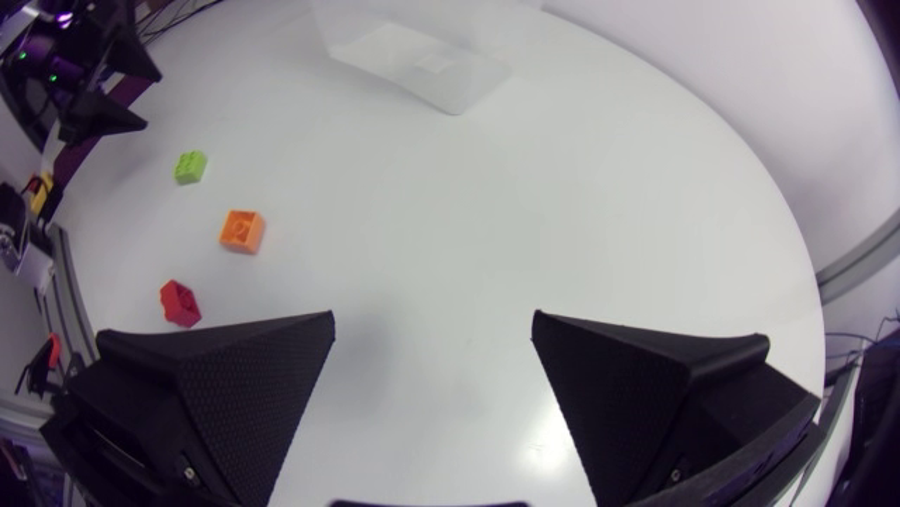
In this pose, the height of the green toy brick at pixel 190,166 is 2 centimeters.
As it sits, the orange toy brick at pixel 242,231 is 2 centimeters tall.
